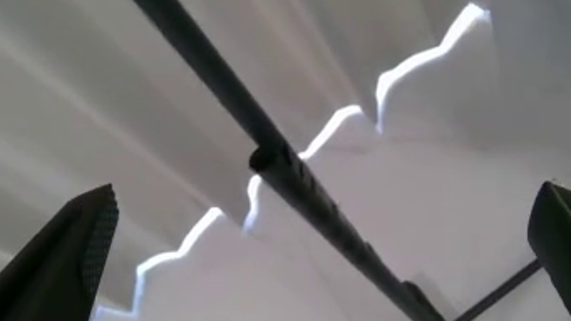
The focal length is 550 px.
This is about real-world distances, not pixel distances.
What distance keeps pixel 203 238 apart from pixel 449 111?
2.264 feet

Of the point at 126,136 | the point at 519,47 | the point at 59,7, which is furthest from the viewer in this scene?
the point at 519,47

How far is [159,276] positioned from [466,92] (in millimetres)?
893

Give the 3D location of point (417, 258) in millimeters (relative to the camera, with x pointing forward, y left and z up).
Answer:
(1115, -274, -204)

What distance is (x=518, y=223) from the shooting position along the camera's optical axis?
105.4 cm

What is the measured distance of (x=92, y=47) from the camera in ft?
3.268

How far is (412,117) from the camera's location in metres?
1.319

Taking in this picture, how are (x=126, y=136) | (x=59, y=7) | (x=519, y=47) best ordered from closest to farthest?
(x=59, y=7)
(x=126, y=136)
(x=519, y=47)

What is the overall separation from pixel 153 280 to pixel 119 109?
21.30 inches

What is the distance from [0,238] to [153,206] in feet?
1.130

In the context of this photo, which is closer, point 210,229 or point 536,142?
point 536,142

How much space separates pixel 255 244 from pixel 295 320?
0.782 feet

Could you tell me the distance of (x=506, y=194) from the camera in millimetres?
1101

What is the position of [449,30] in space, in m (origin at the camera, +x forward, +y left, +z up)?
(1.373, -0.402, 0.315)

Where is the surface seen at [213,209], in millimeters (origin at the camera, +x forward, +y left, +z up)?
(1381, 184, -128)

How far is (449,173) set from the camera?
3.904ft

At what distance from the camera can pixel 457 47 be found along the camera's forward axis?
1.371m

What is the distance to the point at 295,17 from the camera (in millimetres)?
1142

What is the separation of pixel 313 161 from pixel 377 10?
0.386 metres

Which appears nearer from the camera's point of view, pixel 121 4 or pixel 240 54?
pixel 121 4

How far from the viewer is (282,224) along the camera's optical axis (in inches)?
52.30

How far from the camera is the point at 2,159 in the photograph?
1.050 metres
